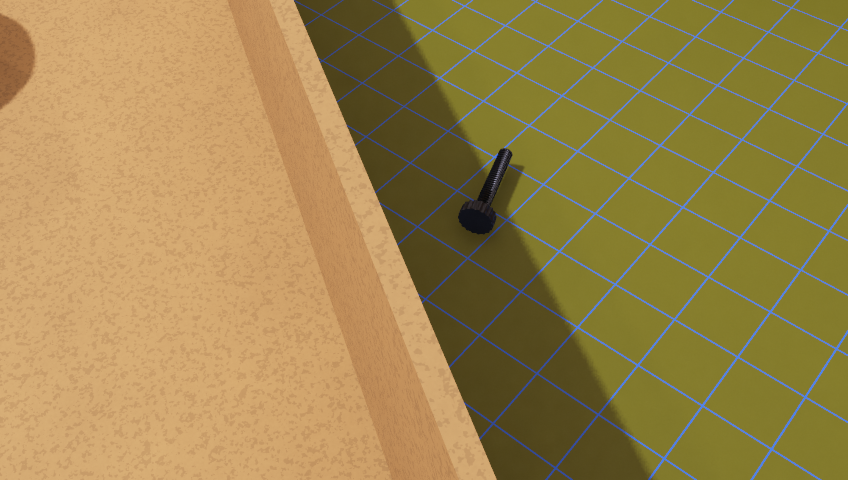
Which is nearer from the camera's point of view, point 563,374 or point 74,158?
point 563,374

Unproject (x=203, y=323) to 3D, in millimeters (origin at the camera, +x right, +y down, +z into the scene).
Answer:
(-53, 20, 219)

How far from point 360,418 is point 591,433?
51 millimetres

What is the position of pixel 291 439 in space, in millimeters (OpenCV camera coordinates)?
(-29, 44, 199)

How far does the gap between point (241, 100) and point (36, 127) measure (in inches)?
2.32

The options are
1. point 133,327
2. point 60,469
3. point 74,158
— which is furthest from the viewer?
point 74,158

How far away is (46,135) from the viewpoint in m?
0.26

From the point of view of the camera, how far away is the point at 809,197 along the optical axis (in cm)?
24.8

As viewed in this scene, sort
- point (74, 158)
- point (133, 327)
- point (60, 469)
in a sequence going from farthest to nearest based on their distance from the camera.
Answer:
point (74, 158), point (133, 327), point (60, 469)

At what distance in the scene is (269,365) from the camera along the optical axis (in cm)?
21.2

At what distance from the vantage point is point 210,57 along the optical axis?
0.28m

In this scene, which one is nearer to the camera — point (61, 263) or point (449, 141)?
point (61, 263)

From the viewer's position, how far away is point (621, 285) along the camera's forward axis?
0.752 ft

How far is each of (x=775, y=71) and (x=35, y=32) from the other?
234mm

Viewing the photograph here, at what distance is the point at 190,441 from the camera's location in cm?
19.9

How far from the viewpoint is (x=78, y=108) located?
0.27 metres

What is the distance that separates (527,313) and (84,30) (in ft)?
0.57

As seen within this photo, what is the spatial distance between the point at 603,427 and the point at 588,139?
0.09 metres

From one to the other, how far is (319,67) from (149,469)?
3.69 inches

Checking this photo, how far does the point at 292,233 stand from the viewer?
0.779 feet

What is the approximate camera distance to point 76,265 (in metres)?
0.23

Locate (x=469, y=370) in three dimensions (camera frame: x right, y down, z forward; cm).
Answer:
(1.1, 3.1, 21.4)
